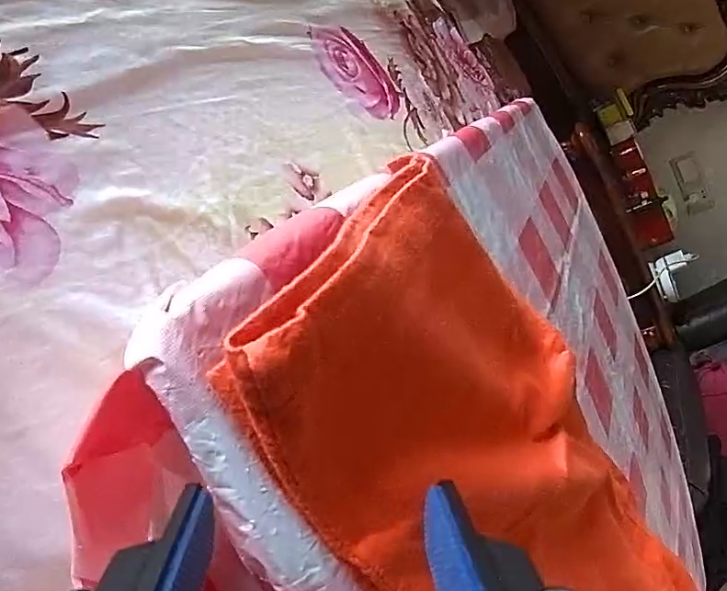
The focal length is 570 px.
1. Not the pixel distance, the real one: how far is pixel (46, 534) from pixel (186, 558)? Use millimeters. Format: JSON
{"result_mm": 148}
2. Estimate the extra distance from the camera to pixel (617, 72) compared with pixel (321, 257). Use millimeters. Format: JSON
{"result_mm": 1188}
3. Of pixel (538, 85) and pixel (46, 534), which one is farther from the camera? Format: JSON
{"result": "pixel (538, 85)"}
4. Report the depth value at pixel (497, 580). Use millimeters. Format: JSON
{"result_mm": 82}
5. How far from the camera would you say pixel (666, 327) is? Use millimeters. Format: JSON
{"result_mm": 1265}
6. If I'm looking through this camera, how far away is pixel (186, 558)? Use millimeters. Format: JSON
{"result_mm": 90}
